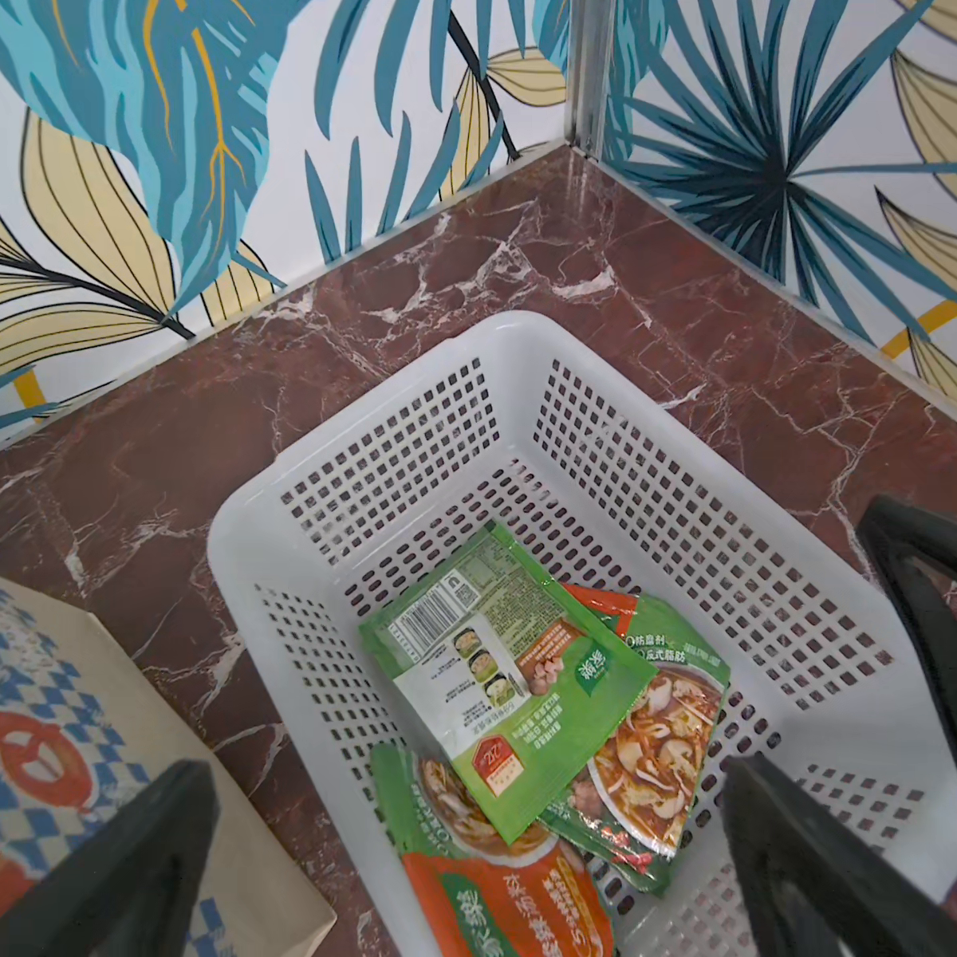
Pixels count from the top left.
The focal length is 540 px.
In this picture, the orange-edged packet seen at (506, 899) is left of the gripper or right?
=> right
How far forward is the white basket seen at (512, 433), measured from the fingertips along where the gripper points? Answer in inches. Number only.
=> 13.5
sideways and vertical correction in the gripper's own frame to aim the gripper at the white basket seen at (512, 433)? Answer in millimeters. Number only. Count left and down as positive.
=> (-38, 81)
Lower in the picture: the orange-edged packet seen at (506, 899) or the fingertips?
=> the orange-edged packet seen at (506, 899)
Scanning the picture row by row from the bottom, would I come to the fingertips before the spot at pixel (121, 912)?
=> no
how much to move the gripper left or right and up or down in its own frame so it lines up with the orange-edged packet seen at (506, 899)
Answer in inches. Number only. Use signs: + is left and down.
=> (-0.8, 7.8)
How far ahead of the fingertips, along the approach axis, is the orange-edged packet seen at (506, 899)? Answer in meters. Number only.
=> 0.081
